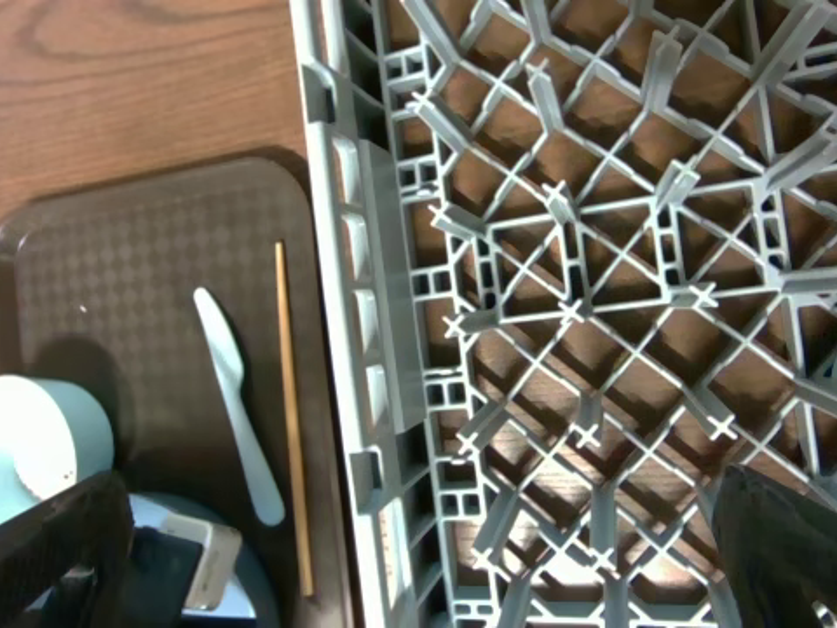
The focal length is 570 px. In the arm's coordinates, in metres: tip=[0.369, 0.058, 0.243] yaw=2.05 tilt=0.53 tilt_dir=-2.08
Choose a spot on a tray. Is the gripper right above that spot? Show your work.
Tray: at (105, 253)
Spot straight below the gripper: (554, 378)
Offset right in the image ≈ -0.339 m
Offset up in the image ≈ 0.079 m
Image right, in the arm's axes = (cos(yaw), sin(yaw)) = (cos(2.05), sin(2.05)) = (-0.461, 0.887)
Image up, in the arm's axes = (-sin(yaw), cos(yaw)) = (-0.887, -0.461)
Move = offset right × image right + offset up × image up = -0.339 × (-0.461, 0.887) + 0.079 × (-0.887, -0.461) = (0.086, -0.337) m
Target = tip + move = (0.369, 0.058) + (0.086, -0.337) = (0.455, -0.279) m
Distance to move = √(0.086² + (-0.337)²) = 0.348 m
Lined up (within 0.02 m)? 0.348 ≥ 0.02, so no
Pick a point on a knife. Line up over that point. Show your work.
Knife: at (213, 321)
Spot straight below the gripper: (554, 378)
Offset right in the image ≈ -0.236 m
Offset up in the image ≈ 0.028 m
Image right, in the arm's axes = (cos(yaw), sin(yaw)) = (cos(2.05), sin(2.05)) = (-0.461, 0.887)
Image up, in the arm's axes = (-sin(yaw), cos(yaw)) = (-0.887, -0.461)
Move = offset right × image right + offset up × image up = -0.236 × (-0.461, 0.887) + 0.028 × (-0.887, -0.461) = (0.084, -0.222) m
Target = tip + move = (0.369, 0.058) + (0.084, -0.222) = (0.453, -0.164) m
Distance to move = √(0.084² + (-0.222)²) = 0.237 m
Lined up to begin with (within 0.02 m)? 0.237 ≥ 0.02, so no
